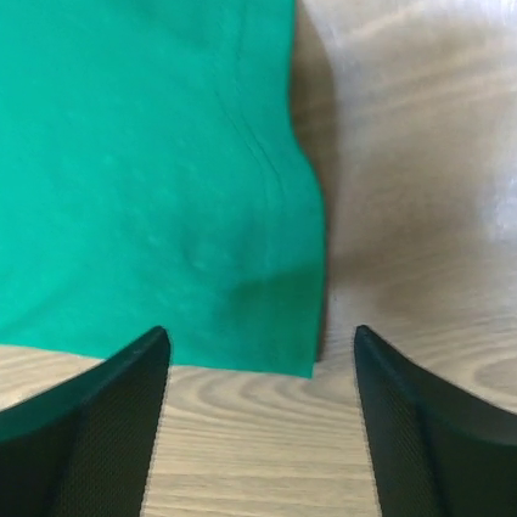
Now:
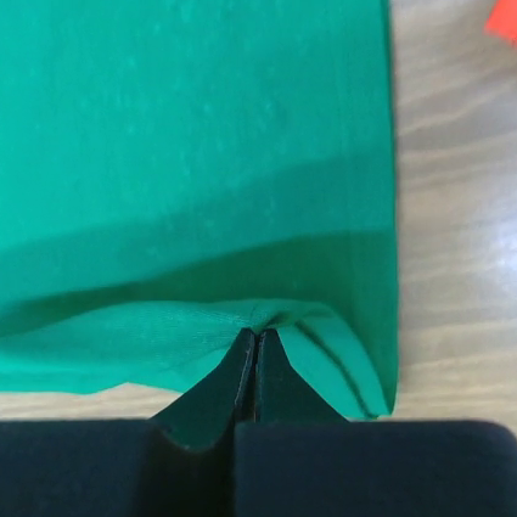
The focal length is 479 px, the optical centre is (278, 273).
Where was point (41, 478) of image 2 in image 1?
on the gripper
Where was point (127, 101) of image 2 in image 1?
out of view
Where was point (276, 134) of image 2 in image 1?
out of view
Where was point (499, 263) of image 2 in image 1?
out of view
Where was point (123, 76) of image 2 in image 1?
out of view
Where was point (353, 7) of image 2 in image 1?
out of view
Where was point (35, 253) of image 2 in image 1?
out of view
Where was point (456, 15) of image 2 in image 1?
out of view
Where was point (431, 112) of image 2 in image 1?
out of view
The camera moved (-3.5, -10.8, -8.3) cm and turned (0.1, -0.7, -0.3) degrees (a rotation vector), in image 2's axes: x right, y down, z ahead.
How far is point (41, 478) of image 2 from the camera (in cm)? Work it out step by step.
Match in image 1: it moves with the camera, so can't triangulate
Depth by eye ≈ 3.2 cm
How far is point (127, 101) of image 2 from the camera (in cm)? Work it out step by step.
Match in image 1: out of view, so can't triangulate
Depth by eye ≈ 20.5 cm
